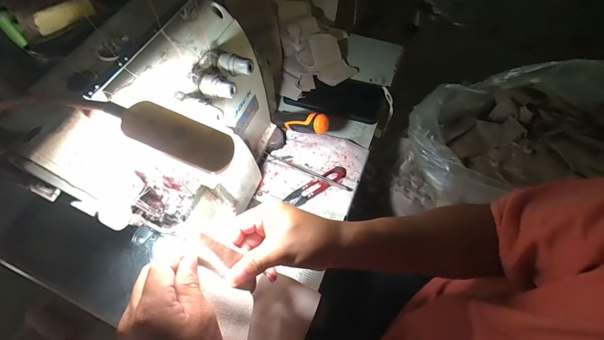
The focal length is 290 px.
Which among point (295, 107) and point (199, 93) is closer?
point (199, 93)

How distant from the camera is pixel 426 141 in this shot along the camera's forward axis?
0.426 metres

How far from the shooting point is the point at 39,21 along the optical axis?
0.261 m

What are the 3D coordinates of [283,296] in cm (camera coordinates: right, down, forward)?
(-2.0, 13.7, 31.6)

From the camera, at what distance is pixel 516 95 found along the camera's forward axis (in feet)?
1.690

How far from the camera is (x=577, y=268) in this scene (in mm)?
209

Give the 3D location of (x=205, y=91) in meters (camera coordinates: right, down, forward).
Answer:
(-0.093, -0.076, 0.282)

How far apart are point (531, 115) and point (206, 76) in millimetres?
518

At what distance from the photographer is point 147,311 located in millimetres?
186

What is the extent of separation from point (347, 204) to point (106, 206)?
29.5 centimetres

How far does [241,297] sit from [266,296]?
0.076 m

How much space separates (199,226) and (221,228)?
0.034 meters

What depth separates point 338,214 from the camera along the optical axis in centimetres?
42.0

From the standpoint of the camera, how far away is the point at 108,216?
0.228 metres

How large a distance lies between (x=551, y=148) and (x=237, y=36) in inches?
19.47

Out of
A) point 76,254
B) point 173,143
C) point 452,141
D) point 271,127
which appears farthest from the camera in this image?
point 452,141

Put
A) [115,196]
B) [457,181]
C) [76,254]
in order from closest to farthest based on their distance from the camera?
1. [115,196]
2. [76,254]
3. [457,181]

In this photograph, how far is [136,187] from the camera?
249 mm

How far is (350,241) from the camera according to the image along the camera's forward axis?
0.862 feet

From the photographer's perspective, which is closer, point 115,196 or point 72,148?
point 72,148

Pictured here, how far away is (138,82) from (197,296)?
0.179m

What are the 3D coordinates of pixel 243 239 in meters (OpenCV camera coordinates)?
(-0.055, 0.065, 0.271)

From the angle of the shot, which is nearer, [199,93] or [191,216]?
[199,93]
